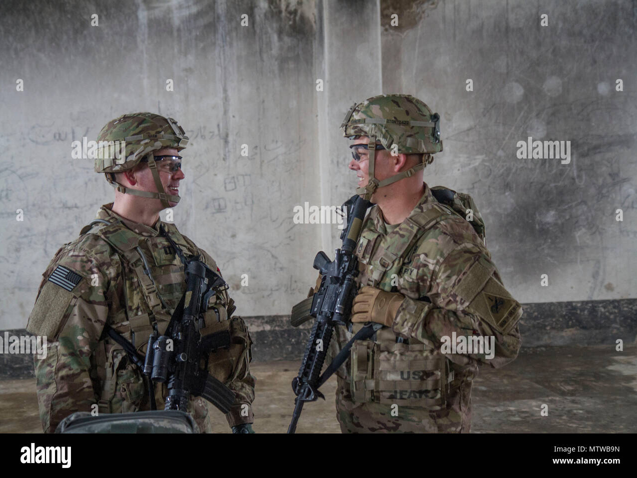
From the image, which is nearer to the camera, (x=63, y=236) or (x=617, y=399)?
(x=617, y=399)

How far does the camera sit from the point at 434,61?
6492mm

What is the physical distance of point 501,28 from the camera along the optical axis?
651 centimetres

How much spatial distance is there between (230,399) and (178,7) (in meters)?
4.87

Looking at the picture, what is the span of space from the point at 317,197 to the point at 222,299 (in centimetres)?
386

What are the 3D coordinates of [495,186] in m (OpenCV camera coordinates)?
(1.95, -0.57, 6.62)

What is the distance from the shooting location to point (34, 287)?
6.16 meters

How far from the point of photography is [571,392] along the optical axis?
17.0 ft

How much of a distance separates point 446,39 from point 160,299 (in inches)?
200

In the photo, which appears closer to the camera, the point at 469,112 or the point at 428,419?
the point at 428,419

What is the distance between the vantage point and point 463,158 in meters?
6.58

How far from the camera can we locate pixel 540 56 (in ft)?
21.5

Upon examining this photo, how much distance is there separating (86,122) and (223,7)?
6.09ft

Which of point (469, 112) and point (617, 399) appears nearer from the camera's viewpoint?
point (617, 399)

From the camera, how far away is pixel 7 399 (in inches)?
213

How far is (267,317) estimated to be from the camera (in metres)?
6.51

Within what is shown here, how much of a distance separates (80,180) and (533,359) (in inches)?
198

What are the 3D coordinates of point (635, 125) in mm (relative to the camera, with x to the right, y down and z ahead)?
(3515, -1261, 6662)

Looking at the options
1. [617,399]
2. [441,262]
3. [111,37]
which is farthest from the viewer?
[111,37]

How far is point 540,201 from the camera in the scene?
6.64 m

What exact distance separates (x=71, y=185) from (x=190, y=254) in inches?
156

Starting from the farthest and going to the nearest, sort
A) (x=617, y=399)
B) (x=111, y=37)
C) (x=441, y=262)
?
(x=111, y=37) → (x=617, y=399) → (x=441, y=262)

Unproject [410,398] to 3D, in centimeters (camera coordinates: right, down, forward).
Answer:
(36, 63, 237)
